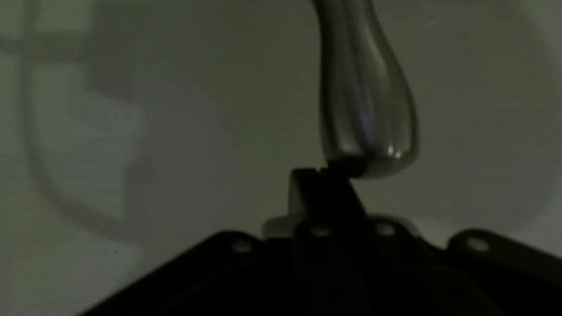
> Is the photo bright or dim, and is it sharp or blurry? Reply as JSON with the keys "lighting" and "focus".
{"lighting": "dim", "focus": "blurry"}
> Estimate how far the steel faucet lever at pixel (366, 82) lies from the spot at (452, 178) in the physical scene.
6.5 inches
> Say the depth of the spot at (292, 225).
5.7 inches
> For this photo, is the steel faucet lever at pixel (366, 82) or the spot at (511, 250) closer to the camera?
the spot at (511, 250)
> how far away is the spot at (452, 178) from the camera in this shot
11.5 inches
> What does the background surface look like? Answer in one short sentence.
It is a plain, pale greyish-green surface with soft shadows on it.
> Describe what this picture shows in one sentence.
A dark gripper reaches up from the bottom edge to the rounded end of a shiny metal handle, in front of a plain, shadowed surface.
